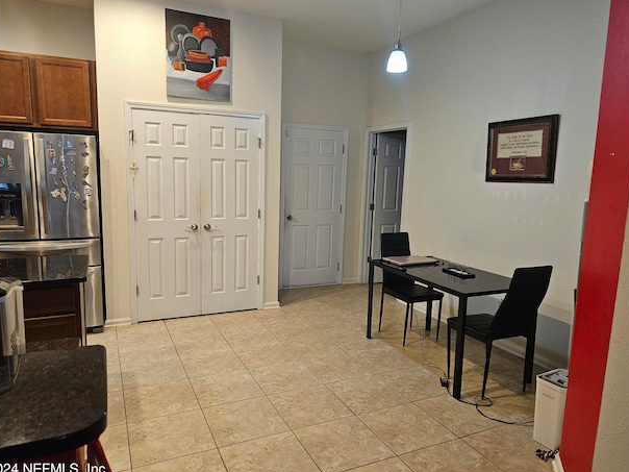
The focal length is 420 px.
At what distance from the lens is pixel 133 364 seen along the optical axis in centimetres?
327

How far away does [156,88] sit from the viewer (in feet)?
13.0

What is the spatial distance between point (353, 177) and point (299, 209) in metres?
0.90

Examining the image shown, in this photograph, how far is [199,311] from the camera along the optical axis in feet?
14.5

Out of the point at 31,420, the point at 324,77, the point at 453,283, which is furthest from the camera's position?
the point at 324,77

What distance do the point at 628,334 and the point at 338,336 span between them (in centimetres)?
276

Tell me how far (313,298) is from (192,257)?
1.63 m

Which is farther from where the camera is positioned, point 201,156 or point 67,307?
point 201,156

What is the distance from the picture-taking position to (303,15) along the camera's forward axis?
170 inches

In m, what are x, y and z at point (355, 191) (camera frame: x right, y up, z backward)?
(0.56, 0.61, -5.83)

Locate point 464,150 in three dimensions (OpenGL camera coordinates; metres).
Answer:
(1.47, 0.84, -4.18)

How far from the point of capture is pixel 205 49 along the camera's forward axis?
409 centimetres

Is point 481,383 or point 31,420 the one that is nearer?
point 31,420

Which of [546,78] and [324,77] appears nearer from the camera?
[546,78]

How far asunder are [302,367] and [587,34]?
3223 mm

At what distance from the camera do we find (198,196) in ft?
14.0

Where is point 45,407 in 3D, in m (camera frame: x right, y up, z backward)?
(-0.62, -0.40, -0.97)

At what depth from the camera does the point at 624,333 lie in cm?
146

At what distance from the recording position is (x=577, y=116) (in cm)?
316

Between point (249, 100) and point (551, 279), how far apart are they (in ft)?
10.7

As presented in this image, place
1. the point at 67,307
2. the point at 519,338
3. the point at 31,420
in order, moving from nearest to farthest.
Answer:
the point at 31,420 → the point at 67,307 → the point at 519,338

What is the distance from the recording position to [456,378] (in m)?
2.91

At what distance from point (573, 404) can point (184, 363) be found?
262 cm
